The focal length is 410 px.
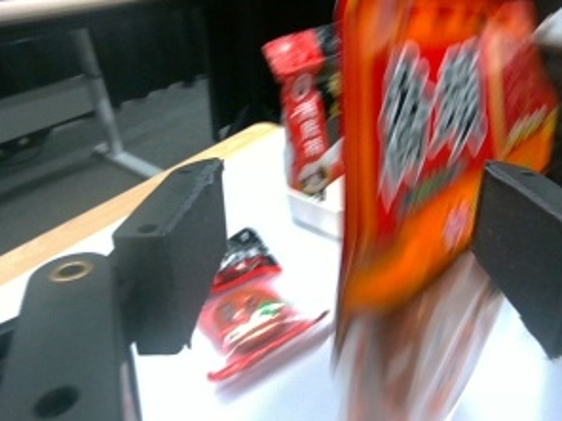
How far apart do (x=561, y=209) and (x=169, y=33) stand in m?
2.686

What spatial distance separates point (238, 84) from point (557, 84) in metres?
1.400

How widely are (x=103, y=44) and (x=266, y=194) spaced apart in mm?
2041

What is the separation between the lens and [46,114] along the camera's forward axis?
169.4 cm

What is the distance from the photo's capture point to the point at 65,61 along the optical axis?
2044mm

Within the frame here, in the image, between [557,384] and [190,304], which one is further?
[557,384]

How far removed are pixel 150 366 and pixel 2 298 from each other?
178 mm

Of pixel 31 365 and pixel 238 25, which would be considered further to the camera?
pixel 238 25

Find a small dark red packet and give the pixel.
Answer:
[249,310]

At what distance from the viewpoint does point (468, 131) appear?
0.152 m

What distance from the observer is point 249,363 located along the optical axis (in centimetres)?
33.7

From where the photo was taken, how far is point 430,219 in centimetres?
14.1

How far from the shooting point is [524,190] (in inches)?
3.37

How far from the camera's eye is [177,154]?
1.992 metres

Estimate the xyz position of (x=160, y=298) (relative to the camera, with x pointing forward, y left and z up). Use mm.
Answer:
(81, 23, -17)

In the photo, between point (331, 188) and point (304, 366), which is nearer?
point (304, 366)

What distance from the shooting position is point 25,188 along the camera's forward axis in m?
1.805

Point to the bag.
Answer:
(435, 137)

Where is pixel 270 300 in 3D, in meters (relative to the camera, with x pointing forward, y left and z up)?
(0.376, 0.008, -0.081)
